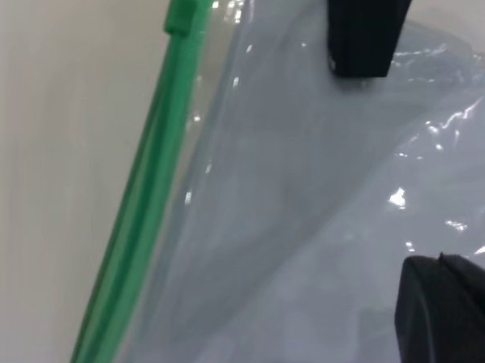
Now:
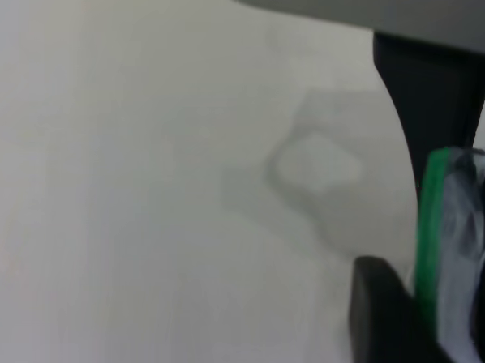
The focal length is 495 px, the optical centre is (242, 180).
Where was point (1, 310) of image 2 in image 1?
out of view
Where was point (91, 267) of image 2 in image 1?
[9, 268]
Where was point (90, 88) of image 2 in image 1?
[20, 93]
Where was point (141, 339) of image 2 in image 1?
[59, 338]
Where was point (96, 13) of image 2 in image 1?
[31, 23]
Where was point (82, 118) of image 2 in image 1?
[9, 121]
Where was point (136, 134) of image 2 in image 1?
[66, 138]
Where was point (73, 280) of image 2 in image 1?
out of view
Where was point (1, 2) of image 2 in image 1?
out of view
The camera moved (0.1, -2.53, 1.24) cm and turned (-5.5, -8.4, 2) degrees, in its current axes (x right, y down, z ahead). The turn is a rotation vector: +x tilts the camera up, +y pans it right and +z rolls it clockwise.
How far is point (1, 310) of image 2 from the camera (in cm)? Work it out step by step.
Match in image 1: out of view, so can't triangulate
Estimated depth ≈ 29.5 cm
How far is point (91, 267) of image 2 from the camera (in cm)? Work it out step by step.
Match in image 1: (9, 268)
Lens distortion: small
Corrected for the turn = (9, 268) rotated by (5.5, 8.4, -2) degrees = (97, 222)
Shift in y = 222 - 267 = -45 px
Pixels from centre = 222 - 180 = 42 px
Depth = (focal length · move down - pixels from centre · move ahead) / shift = (495 · (-2.53) - 42 · 1.24) / (-45) = (-1252.35 - 52.08) / (-45) = -1304.43 / (-45) = 29.0 cm
